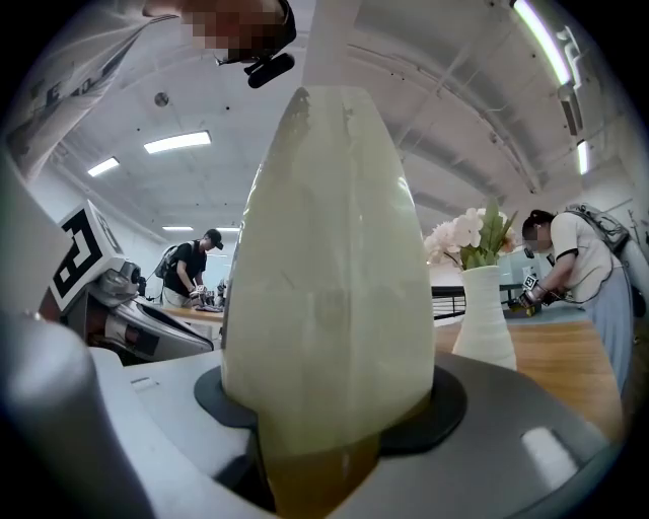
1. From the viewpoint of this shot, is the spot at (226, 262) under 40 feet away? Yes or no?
yes
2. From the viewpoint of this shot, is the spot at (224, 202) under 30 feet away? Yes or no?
yes
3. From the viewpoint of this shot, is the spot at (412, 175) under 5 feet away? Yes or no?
no
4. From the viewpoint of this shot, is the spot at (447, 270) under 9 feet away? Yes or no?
no
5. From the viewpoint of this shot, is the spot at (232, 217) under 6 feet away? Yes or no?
no
